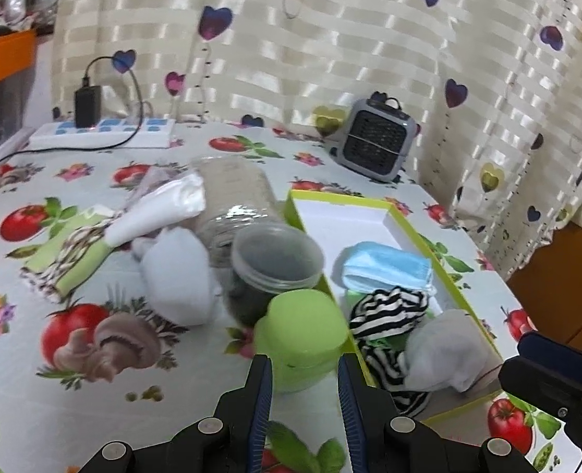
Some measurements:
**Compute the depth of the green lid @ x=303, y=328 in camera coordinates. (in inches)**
Around 7.4 in.

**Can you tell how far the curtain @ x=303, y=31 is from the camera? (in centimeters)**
Depth: 50.5 cm.

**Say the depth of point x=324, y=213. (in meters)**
About 0.403 m.

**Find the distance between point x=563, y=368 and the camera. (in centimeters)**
About 12.0 cm from the camera.

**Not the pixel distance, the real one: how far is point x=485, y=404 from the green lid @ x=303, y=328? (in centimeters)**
Just about 20.8 cm.

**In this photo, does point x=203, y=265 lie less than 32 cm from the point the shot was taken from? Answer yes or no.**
yes

